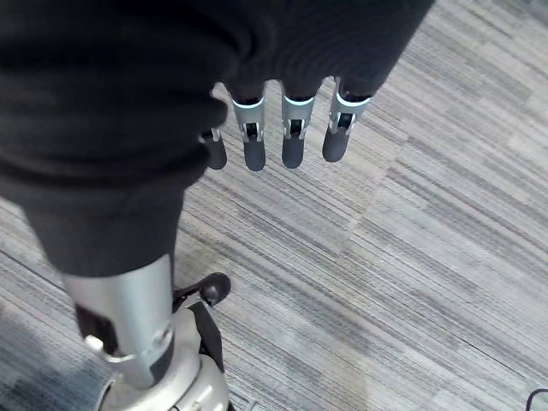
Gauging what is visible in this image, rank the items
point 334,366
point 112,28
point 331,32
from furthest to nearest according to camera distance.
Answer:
point 334,366, point 331,32, point 112,28

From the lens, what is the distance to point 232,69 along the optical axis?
0.213ft

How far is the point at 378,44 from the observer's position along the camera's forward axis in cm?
7.1

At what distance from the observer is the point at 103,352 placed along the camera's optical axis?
11.0 cm

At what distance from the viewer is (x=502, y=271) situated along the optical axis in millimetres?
543

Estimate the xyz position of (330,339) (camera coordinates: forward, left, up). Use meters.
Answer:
(0.526, -0.136, -0.235)

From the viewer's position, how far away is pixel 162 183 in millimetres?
62

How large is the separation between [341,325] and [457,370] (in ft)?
0.815

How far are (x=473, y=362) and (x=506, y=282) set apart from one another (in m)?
0.172

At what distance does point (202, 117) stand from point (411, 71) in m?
0.671

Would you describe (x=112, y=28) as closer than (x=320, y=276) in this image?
Yes

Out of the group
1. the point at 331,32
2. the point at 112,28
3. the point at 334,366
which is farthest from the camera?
the point at 334,366

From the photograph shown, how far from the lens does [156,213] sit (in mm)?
68

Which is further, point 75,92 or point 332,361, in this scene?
point 332,361

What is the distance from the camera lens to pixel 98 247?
0.069m

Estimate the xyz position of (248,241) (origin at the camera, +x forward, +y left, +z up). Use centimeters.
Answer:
(53.4, 2.4, -4.5)

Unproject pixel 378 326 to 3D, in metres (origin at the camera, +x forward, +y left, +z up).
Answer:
(0.531, -0.229, -0.211)

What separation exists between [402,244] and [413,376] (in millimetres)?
258

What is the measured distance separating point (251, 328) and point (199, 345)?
0.316 m

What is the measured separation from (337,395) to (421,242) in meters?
0.339

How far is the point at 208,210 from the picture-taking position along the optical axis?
1.758 ft

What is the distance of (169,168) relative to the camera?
0.203ft

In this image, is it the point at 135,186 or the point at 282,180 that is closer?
the point at 135,186
